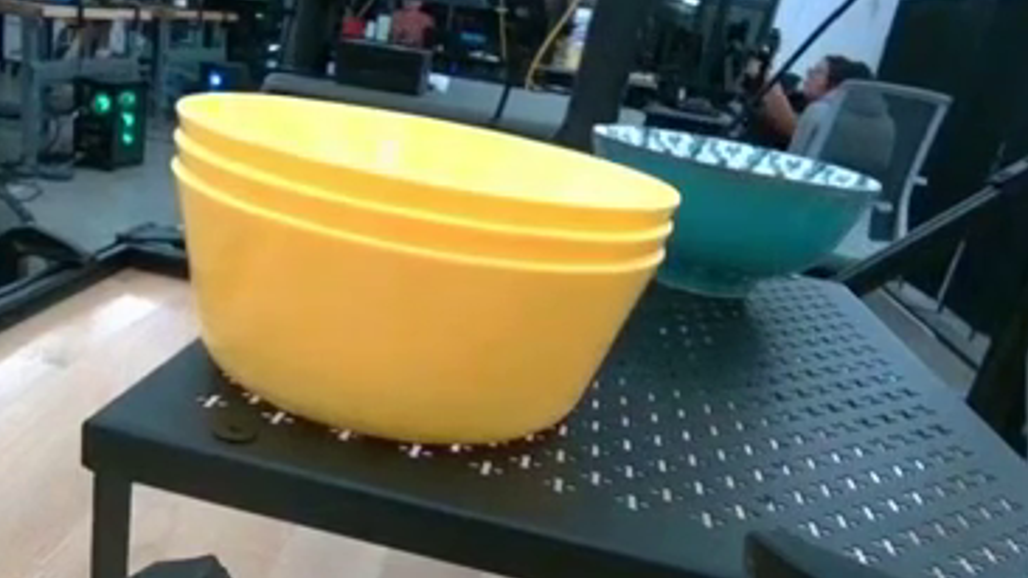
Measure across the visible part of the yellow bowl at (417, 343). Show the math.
Physical size ~ 9.8 cm
Edge pixels: (191, 282), (599, 359)
Size in pixels = sqrt((599 - 191)**2 + (359 - 282)**2) = 415 px
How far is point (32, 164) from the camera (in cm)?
475.3
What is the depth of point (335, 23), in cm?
114.3
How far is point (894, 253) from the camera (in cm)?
71.8
